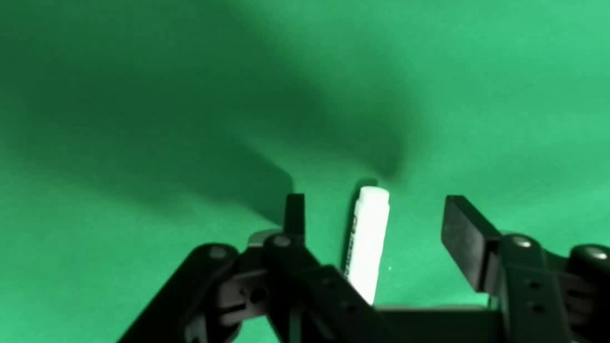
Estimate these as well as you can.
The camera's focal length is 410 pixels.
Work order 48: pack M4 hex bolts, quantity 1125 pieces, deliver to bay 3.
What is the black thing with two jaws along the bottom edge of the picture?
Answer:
A robot gripper
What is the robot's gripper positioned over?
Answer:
The gripper is over a green surface.
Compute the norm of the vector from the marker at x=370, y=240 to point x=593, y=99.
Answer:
15.6 cm.
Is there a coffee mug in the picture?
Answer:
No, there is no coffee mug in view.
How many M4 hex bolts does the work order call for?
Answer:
1125 pieces
